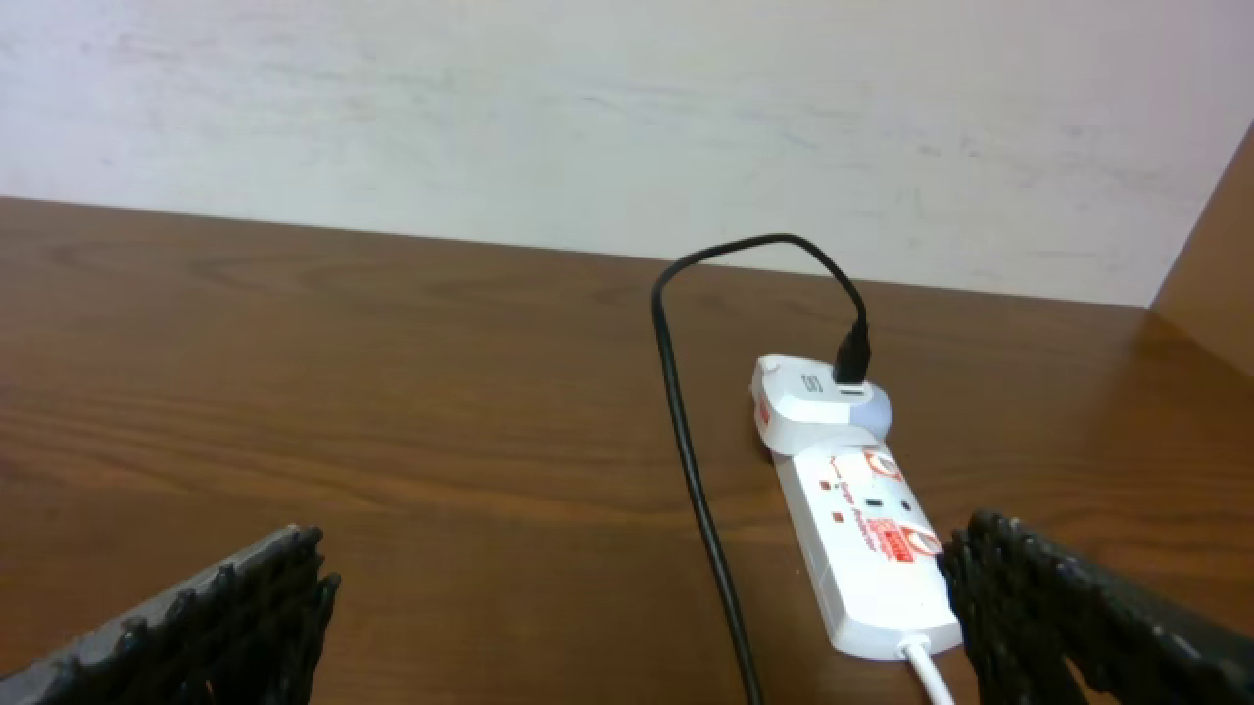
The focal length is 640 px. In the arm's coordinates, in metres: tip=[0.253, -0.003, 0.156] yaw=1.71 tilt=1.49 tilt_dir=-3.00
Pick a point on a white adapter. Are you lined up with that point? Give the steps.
White adapter: at (868, 539)
Spot straight below the gripper: below the image
Error right in the image ≈ 0.129 m
Error up in the image ≈ 0.156 m
Image right, in the arm's axes = (cos(yaw), sin(yaw)) = (cos(1.71), sin(1.71)) = (-0.139, 0.990)
Image up, in the arm's axes = (-sin(yaw), cos(yaw)) = (-0.990, -0.139)
Move = error right × image right + error up × image up = 0.129 × (-0.139, 0.990) + 0.156 × (-0.990, -0.139) = (-0.172, 0.106) m
New position = tip + move = (0.253, -0.003) + (-0.172, 0.106) = (0.081, 0.103) m
Distance to move = √((-0.172)² + 0.106²) = 0.202 m
Lined up (within 0.02 m)? 0.202 ≥ 0.02, so no
